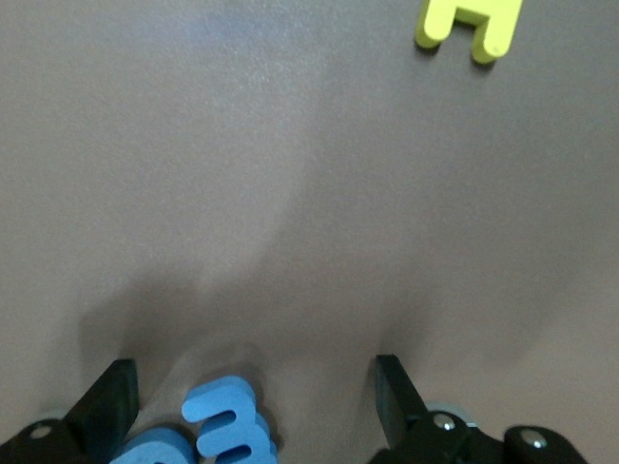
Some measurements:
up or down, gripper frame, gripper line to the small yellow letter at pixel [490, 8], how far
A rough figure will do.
up by 5in
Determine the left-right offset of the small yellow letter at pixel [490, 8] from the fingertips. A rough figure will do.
right by 3in
